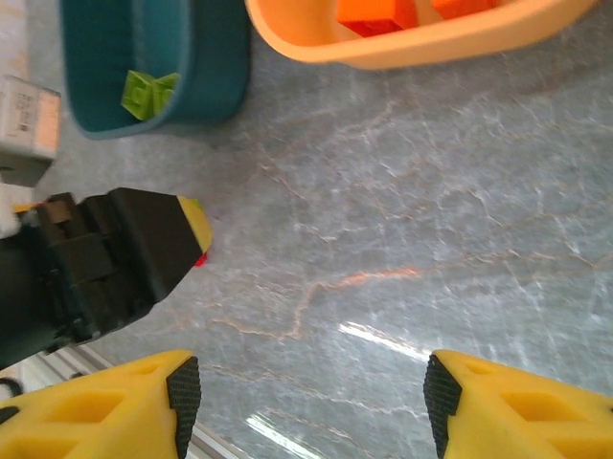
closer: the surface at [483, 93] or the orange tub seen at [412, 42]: The orange tub seen at [412, 42]
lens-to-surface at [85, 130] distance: 287 mm
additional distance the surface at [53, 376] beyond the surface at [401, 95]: 334 mm
